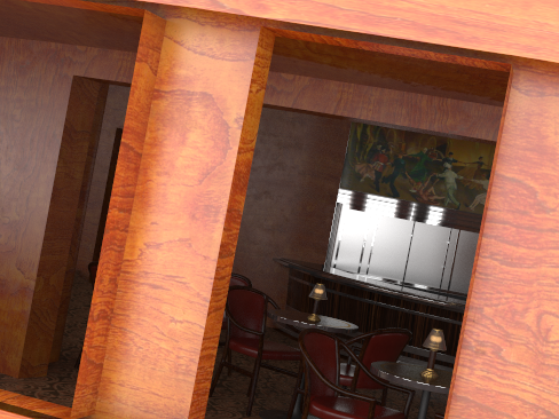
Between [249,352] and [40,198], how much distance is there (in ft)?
5.72

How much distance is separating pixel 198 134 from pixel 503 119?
107 centimetres

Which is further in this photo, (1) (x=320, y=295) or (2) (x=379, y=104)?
(1) (x=320, y=295)

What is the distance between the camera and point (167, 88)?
3.67 meters

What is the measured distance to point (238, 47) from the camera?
359cm

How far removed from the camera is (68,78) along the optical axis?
272 inches

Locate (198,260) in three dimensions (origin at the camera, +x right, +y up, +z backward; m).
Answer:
(-0.28, -0.18, -3.60)

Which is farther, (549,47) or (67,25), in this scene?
(67,25)

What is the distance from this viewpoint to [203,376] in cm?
348

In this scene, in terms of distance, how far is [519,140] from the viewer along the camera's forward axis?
130 inches

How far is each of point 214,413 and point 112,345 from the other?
3.27 m

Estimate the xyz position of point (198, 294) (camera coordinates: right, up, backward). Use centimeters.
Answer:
(-28, -30, -359)

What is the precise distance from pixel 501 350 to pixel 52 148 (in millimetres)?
4351

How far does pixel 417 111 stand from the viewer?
19.3ft

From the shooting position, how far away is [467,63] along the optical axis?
3.31 m

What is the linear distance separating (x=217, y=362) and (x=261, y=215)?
249 inches

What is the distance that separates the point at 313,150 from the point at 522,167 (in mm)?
11793

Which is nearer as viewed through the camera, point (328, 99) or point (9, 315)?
point (328, 99)

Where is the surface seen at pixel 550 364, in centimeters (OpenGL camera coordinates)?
(88, -51, -325)

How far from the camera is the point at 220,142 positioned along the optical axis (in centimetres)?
360

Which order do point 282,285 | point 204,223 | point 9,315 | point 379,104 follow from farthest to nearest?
point 282,285 > point 9,315 > point 379,104 > point 204,223

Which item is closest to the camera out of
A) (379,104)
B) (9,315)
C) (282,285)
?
(379,104)

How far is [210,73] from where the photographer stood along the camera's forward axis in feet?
11.9
